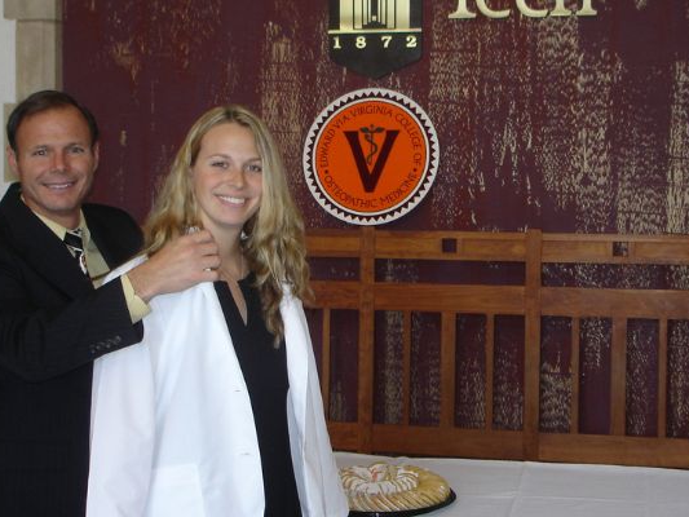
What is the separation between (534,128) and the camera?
13.4ft

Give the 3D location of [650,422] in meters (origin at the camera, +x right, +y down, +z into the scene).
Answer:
(1.06, 0.57, 4.06)

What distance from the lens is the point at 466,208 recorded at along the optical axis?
4.13 metres

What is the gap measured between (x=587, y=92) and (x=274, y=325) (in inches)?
95.0

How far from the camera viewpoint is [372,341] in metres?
4.06

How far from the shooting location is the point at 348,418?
430 centimetres

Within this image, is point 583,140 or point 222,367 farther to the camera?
point 583,140

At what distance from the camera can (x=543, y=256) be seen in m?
3.88

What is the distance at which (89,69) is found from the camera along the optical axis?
440 centimetres

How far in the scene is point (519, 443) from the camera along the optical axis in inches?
156

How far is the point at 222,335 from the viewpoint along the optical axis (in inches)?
70.3

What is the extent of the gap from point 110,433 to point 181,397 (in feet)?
0.43

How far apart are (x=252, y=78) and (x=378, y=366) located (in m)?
1.16

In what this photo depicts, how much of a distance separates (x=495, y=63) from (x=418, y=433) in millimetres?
1319

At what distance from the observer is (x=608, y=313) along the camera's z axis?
12.6 feet

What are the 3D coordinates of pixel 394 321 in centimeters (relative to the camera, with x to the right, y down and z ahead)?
(18, 23, 420)

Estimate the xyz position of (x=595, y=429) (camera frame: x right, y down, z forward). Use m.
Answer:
(0.88, 0.60, 4.12)

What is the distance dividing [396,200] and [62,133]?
2230 mm

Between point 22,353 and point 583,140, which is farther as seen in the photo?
point 583,140

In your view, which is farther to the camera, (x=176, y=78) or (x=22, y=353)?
(x=176, y=78)

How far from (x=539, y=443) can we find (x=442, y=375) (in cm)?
39
